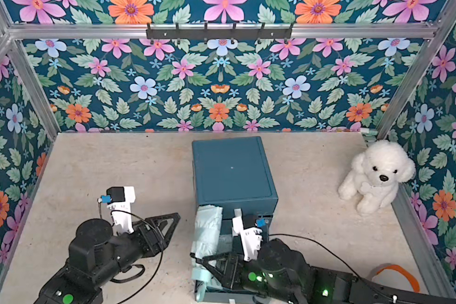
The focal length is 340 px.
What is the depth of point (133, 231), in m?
0.630
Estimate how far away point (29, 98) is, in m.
1.107
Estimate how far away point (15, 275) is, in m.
0.904
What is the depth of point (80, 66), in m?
1.053
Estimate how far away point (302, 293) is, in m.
0.549
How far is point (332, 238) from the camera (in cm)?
97.7
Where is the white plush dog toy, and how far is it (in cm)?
(377, 173), 90.6 cm
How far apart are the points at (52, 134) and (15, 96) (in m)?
0.225
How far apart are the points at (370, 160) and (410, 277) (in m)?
0.309
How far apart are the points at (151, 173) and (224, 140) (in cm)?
32.4
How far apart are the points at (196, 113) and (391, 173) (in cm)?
63.6
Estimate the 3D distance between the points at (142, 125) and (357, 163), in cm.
71.9
